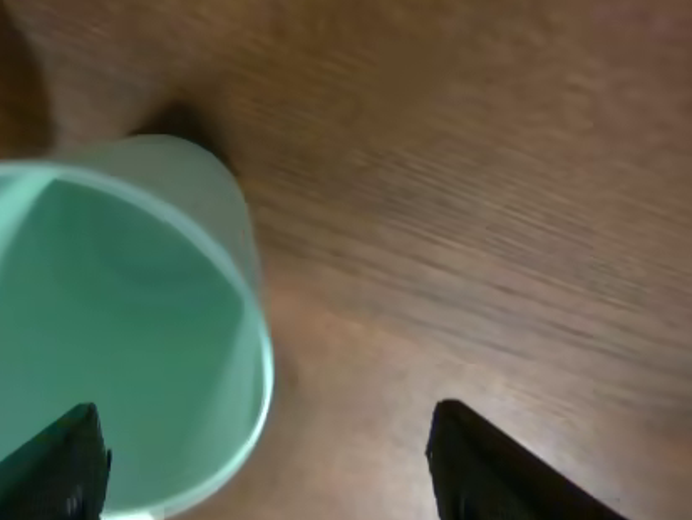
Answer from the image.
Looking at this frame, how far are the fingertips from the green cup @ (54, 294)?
9.2cm

